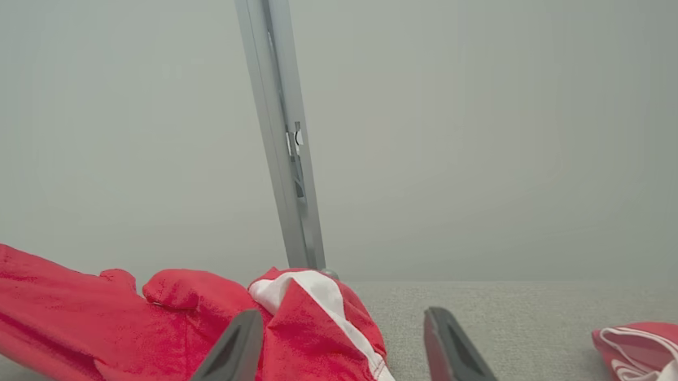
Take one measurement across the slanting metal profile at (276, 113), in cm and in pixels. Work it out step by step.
True size: about 7.5 cm
Edge pixels: (258, 117), (304, 109)
Apparent size = sqrt((304 - 258)^2 + (117 - 109)^2) = 47 px
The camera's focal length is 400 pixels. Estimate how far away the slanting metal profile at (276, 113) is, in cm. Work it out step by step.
Distance from the camera = focal length * true size / apparent size = 400 * 7.5 / 47 = 63.8 cm
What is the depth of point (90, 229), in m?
0.812
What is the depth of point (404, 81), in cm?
58.0
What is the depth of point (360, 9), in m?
0.556
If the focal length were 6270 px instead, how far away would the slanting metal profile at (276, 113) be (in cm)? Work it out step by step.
Distance from the camera = focal length * true size / apparent size = 6270 * 7.5 / 47 = 1000.5 cm
